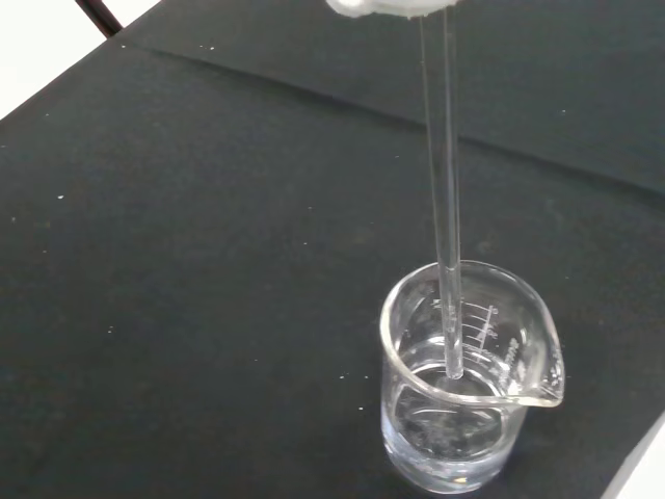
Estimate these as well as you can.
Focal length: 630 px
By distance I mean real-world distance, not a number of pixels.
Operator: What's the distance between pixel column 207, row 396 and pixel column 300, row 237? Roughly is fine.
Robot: 12 cm
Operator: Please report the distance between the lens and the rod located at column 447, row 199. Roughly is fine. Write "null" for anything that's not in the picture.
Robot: 43 cm
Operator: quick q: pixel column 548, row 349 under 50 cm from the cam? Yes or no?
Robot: Yes
